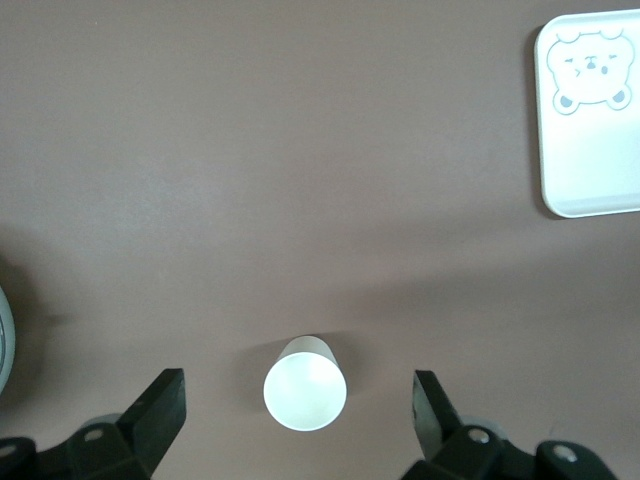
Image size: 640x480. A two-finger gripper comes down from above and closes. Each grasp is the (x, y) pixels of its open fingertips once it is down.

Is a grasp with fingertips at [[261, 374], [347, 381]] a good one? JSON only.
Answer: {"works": true}

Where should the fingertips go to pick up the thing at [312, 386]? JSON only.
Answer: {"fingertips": [[258, 380], [349, 377]]}

